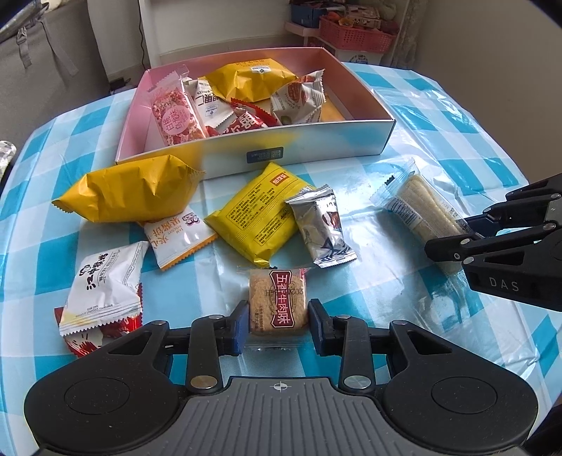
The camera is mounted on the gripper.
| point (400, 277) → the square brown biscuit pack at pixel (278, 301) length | 10.6 centimetres |
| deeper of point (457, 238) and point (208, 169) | Point (208, 169) |
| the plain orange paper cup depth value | No plain orange paper cup visible |
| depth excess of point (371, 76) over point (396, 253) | 16.6 centimetres |
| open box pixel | (316, 147) |
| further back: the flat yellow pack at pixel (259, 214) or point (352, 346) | The flat yellow pack at pixel (259, 214) |
